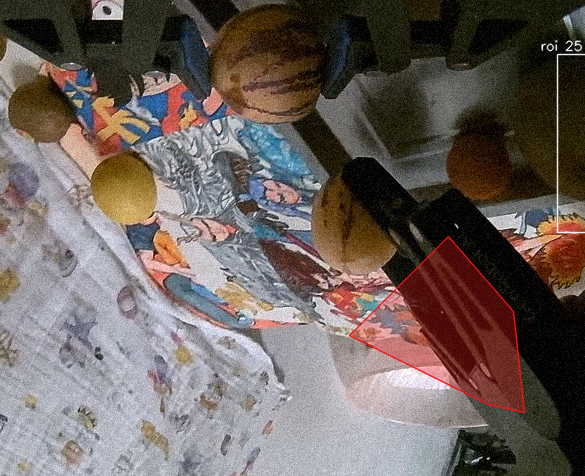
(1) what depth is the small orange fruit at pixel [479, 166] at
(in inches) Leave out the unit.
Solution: 6.5
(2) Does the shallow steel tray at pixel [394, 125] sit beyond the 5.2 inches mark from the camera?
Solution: yes
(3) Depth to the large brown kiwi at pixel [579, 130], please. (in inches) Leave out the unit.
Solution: 4.3
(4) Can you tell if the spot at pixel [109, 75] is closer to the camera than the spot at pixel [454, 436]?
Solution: yes
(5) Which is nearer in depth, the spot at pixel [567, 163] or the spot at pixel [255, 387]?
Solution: spot at pixel [567, 163]
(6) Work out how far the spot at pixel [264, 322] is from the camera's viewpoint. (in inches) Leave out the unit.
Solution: 18.1
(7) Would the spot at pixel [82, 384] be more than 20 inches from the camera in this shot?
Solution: no
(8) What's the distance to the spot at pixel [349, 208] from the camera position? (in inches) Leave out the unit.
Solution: 6.7
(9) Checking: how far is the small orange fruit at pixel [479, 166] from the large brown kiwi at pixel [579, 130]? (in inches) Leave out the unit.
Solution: 2.3
